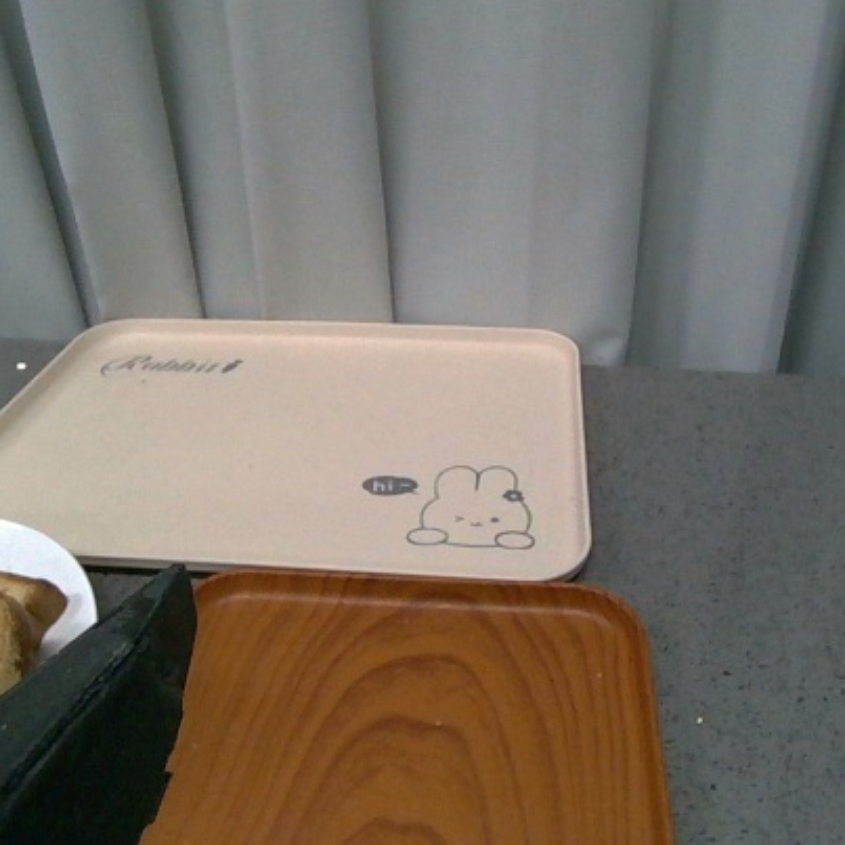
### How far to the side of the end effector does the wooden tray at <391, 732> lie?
left: 35 millimetres

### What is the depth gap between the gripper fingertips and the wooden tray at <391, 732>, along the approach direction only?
156 millimetres

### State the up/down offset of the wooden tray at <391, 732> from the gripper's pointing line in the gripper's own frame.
down: 227 millimetres

